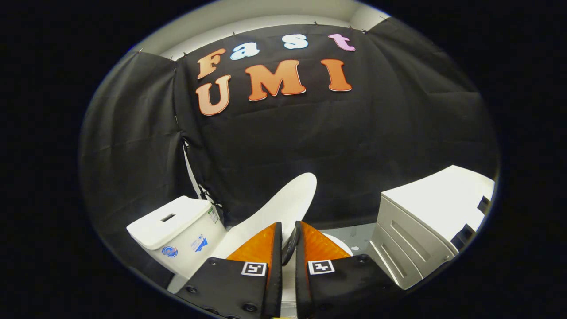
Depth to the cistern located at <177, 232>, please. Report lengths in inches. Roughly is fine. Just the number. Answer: 11
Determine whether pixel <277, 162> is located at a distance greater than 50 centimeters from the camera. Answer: Yes
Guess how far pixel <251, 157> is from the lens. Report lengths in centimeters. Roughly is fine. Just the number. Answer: 111
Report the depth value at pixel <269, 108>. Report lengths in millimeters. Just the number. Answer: 959
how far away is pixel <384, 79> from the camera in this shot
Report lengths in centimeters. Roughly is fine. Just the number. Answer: 77
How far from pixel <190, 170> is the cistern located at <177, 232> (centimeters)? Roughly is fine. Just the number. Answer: 106
